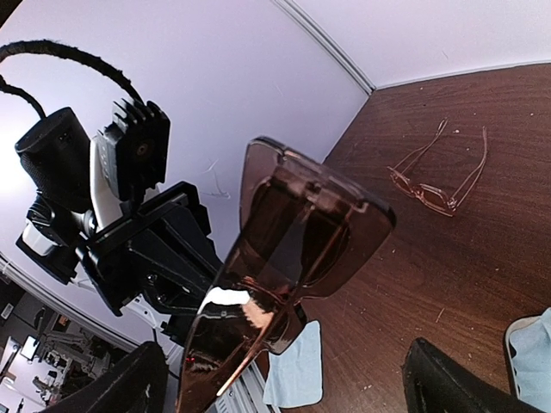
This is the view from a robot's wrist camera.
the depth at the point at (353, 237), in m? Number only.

0.075

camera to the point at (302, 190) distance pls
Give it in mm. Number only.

75

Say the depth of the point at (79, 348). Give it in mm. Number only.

1008

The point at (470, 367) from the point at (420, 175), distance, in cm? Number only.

31.4

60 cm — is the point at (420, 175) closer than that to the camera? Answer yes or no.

yes

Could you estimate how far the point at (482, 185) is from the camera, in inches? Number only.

13.1

